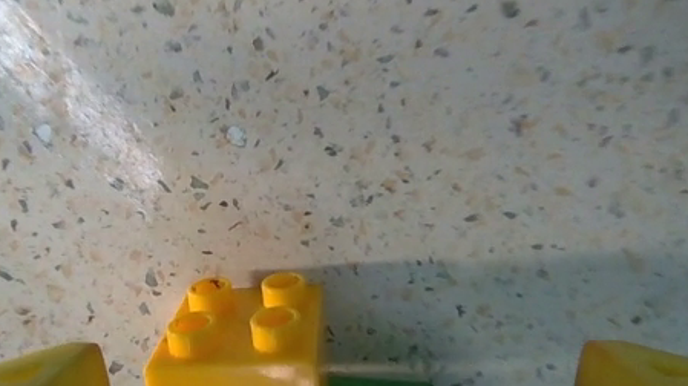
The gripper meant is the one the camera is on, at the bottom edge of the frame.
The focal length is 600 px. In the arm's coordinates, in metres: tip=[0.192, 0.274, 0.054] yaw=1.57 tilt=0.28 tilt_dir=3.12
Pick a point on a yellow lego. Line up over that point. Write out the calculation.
Yellow lego: pixel (232, 369)
Spot straight below the gripper: (338, 270)
Offset right in the image ≈ -0.019 m
Offset up in the image ≈ -0.007 m
Image right, in the arm's axes = (cos(yaw), sin(yaw)) = (cos(1.57), sin(1.57)) = (0.001, 1.000)
Image up, in the arm's axes = (-sin(yaw), cos(yaw)) = (-1.000, 0.001)
Move = offset right × image right + offset up × image up = -0.019 × (0.001, 1.000) + (-0.007) × (-1.000, 0.001) = (0.007, -0.019) m
New position = tip + move = (0.192, 0.274) + (0.007, -0.019) = (0.199, 0.255) m
Distance to move = √(0.007² + (-0.019)²) = 0.02025 m
Lined up to begin with (within 0.02 m)? 0.02025 ≥ 0.02, so no
